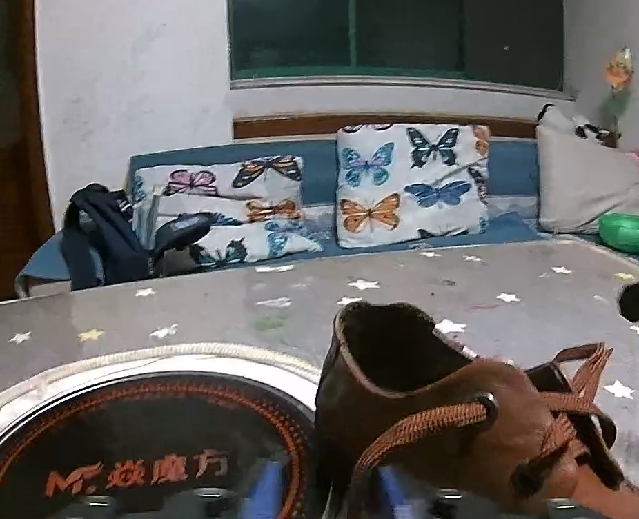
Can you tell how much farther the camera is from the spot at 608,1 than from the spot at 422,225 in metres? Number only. 0.46
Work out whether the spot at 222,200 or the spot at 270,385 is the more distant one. spot at 222,200
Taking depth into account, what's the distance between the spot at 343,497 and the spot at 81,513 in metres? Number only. 0.19
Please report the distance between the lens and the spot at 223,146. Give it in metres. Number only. 1.94
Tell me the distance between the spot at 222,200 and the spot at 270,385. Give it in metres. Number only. 1.49
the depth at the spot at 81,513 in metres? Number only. 0.08
